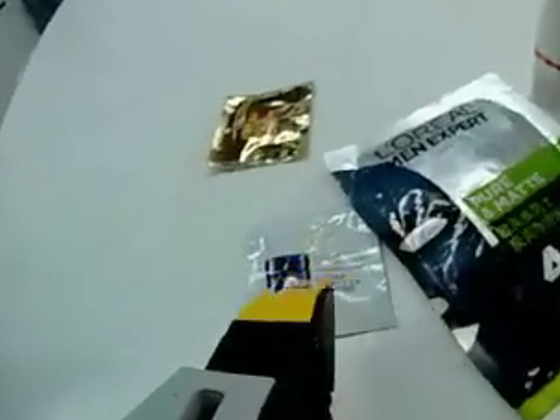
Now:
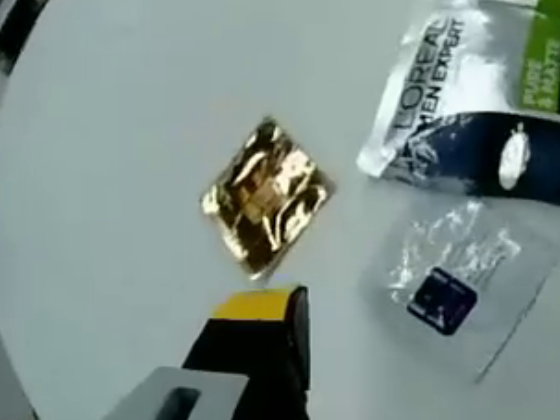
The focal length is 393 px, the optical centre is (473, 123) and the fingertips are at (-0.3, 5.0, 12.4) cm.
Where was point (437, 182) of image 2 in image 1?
[361, 204]
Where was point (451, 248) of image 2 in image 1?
[328, 252]
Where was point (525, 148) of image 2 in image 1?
[439, 232]
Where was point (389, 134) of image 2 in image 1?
[367, 153]
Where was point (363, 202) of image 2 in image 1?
[309, 180]
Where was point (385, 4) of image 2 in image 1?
[448, 70]
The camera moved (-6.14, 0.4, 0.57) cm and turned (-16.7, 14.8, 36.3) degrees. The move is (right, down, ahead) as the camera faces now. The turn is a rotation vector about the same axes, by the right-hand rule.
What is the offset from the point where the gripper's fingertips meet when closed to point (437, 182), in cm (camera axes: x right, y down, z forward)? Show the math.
Same point in image 1: (361, 204)
Lens distortion: small
With the camera's turn undone = (361, 204) rotated by (16.7, -14.8, -36.3) degrees = (295, 183)
Parallax in x = 295 - 437 = -142 px
Pixels from centre = 295 - 473 = -178 px
Depth = (focal length * move right - pixels from centre * move ahead) / parallax = (393 * (-6.14) - (-178) * 0.57) / (-142) = (-2413.02 - (-101.46)) / (-142) = -2311.56 / (-142) = 16.3 cm
Right of the camera = (x - centre x) * depth / focal length = (437 - 473) * 16.3 / 393 = -1.5 cm
Down from the camera = (y - centre y) * depth / focal length = (182 - 123) * 16.3 / 393 = 2.4 cm
Offset = (right, down, depth) - fingertips = (-1.5, 2.4, 16.3) - (-0.3, 5.0, 12.4) = (-1.2, -2.6, 3.9) cm
Between the fingers? no
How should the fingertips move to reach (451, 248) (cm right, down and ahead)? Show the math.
Same point in image 1: (328, 252)
Lens distortion: large, but it mostly cancels out here
With the camera's turn undone = (328, 252) rotated by (16.7, -14.8, -36.3) degrees = (301, 239)
Parallax in x = 301 - 451 = -150 px
Pixels from centre = 301 - 473 = -172 px
Depth = (focal length * move right - pixels from centre * move ahead) / parallax = (393 * (-6.14) - (-172) * 0.57) / (-150) = (-2413.02 - (-98.04)) / (-150) = -2314.98 / (-150) = 15.4 cm
Right of the camera ~ -0.9 cm
Down from the camera ~ 5.1 cm
Offset = (right, down, depth) - fingertips = (-0.9, 5.1, 15.4) - (-0.3, 5.0, 12.4) = (-0.6, 0.1, 3.0) cm
Between the fingers? no
